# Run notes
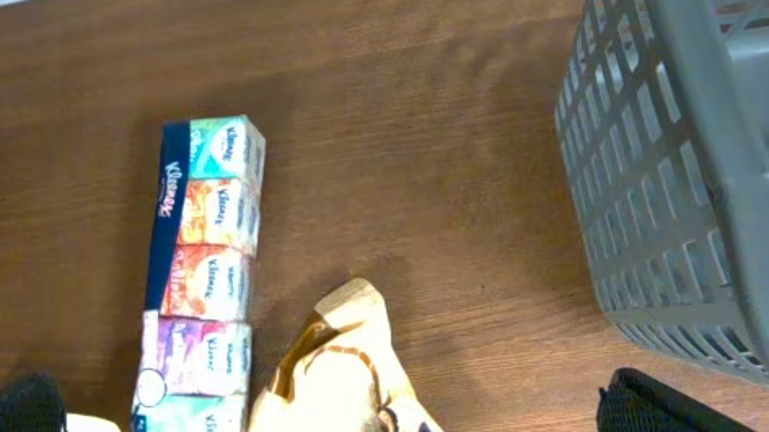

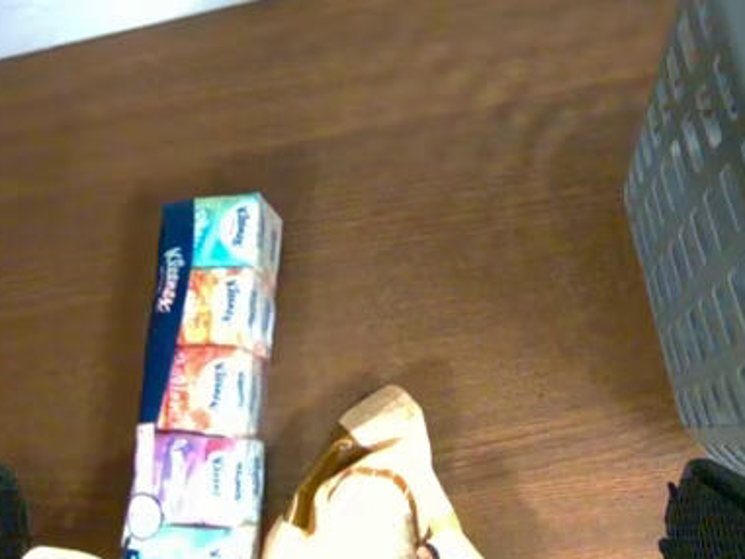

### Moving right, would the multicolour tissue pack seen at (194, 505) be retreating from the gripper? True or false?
false

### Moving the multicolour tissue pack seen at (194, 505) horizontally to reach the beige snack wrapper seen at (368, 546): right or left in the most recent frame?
right

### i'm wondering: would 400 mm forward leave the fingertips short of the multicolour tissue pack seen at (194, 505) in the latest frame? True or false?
false

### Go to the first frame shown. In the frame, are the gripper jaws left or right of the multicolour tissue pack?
right

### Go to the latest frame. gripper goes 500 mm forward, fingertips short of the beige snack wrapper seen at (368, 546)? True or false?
false

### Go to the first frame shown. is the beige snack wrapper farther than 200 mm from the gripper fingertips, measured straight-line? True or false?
true

